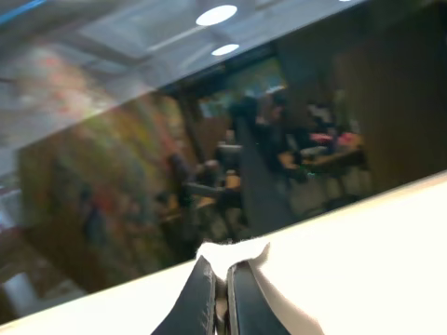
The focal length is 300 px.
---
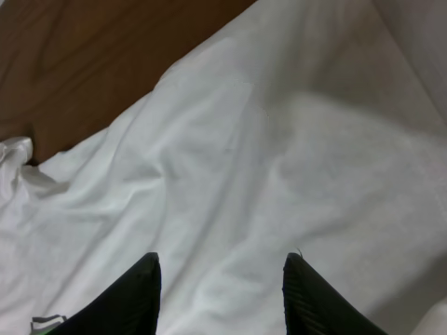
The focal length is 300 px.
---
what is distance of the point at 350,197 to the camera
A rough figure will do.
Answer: Around 7 in.
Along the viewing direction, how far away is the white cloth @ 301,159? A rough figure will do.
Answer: Around 7 in.
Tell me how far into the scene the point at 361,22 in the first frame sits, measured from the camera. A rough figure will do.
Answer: Around 27 in.
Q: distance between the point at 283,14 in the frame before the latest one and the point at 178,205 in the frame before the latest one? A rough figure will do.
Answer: Around 21 in.
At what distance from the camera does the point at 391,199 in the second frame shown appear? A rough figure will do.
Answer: Around 6 in.
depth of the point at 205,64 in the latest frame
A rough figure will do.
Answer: Around 9 in.
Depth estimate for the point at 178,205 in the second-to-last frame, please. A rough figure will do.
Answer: Around 31 in.
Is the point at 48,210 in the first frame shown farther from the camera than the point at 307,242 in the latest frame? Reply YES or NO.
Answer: YES.
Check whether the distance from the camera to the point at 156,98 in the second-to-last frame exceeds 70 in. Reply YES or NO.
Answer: NO.
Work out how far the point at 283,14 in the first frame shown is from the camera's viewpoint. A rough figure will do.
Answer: Around 28 in.
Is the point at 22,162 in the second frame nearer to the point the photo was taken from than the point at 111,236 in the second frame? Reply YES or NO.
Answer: NO.
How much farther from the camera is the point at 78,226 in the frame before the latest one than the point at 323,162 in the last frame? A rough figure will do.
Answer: 25 in.
